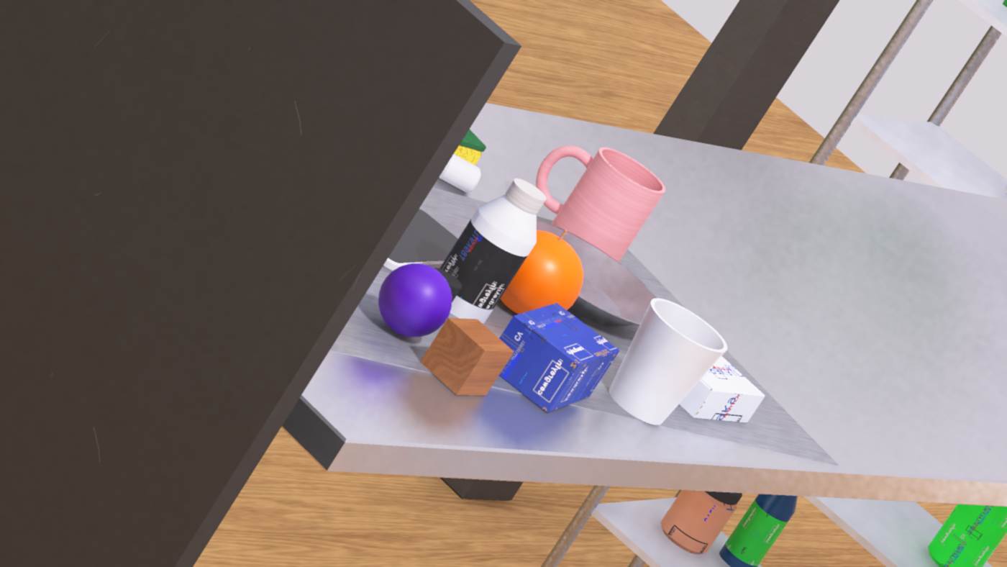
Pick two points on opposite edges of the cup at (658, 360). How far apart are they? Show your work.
True size ≈ 6.0 cm
Edges: (632, 341), (693, 386)
Apparent size = sqrt((693 - 632)^2 + (386 - 341)^2) = 76 px
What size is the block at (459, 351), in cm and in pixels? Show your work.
True size ≈ 5.6 cm
Edges: (436, 337), (497, 376)
Apparent size = sqrt((497 - 436)^2 + (376 - 337)^2) = 72 px
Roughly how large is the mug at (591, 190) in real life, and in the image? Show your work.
True size ≈ 10.7 cm
Edges: (541, 162), (645, 221)
Apparent size = sqrt((645 - 541)^2 + (221 - 162)^2) = 120 px
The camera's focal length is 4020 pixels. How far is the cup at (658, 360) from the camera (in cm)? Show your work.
Distance = focal length * true size / apparent size = 4020 * 6.0 / 76 = 317.4 cm
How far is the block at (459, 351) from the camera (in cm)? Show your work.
Distance = focal length * true size / apparent size = 4020 * 5.6 / 72 = 312.7 cm
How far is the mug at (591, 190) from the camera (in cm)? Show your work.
Distance = focal length * true size / apparent size = 4020 * 10.7 / 120 = 358.4 cm
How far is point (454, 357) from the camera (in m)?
3.041
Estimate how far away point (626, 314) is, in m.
3.426
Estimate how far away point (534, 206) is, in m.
3.179
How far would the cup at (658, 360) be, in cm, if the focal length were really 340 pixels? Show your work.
Distance = focal length * true size / apparent size = 340 * 6.0 / 76 = 26.8 cm
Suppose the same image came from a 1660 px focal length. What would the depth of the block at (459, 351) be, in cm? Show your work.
Distance = focal length * true size / apparent size = 1660 * 5.6 / 72 = 129.1 cm
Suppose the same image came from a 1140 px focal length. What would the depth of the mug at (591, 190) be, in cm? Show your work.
Distance = focal length * true size / apparent size = 1140 * 10.7 / 120 = 101.7 cm
